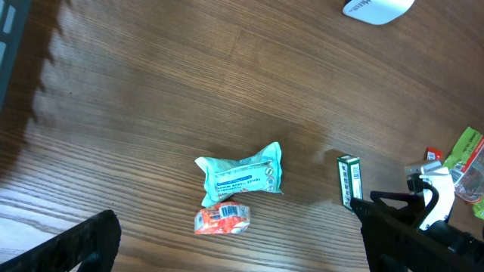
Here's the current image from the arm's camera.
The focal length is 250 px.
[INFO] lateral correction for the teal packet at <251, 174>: Right.
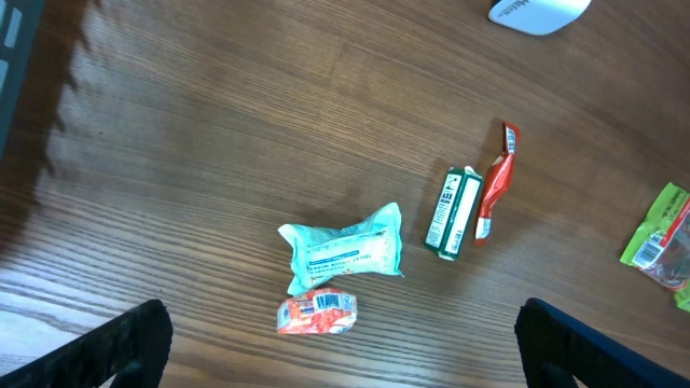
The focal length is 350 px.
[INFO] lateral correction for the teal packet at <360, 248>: Right.
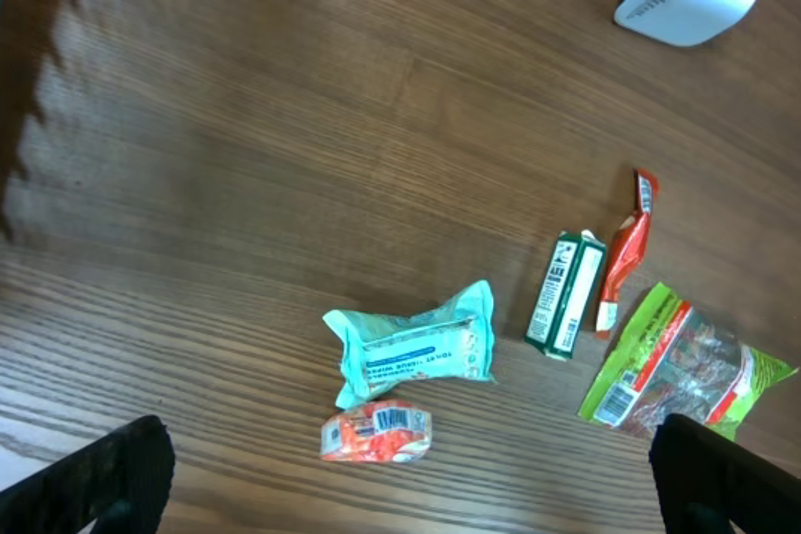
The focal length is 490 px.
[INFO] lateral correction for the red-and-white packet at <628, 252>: Right.
